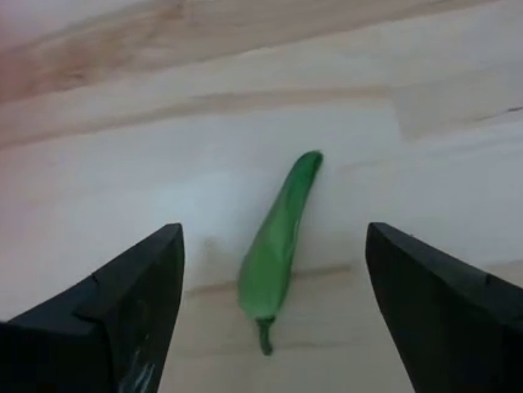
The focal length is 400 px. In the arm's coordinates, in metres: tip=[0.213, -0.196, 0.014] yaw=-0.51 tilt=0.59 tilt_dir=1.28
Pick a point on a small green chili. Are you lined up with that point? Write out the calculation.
Small green chili: pixel (289, 202)
Spot straight below the gripper: (278, 243)
Gap right in the picture ≈ 0.004 m
Gap up in the picture ≈ 0.013 m
Picture right, in the arm's axes = (cos(yaw), sin(yaw)) = (cos(-0.51), sin(-0.51)) = (0.873, -0.488)
Picture up, in the arm's axes = (-sin(yaw), cos(yaw)) = (0.488, 0.873)
Move = gap right * picture right + gap up * picture up = 0.004 * (0.873, -0.488) + 0.013 * (0.488, 0.873) = (0.010, 0.009) m
Goal = tip + move = (0.213, -0.196) + (0.010, 0.009) = (0.223, -0.187) m
Distance to move = sqrt(0.010^2 + 0.009^2) = 0.013 m
Lined up (within 0.02 m)? 0.013 < 0.02, so yes
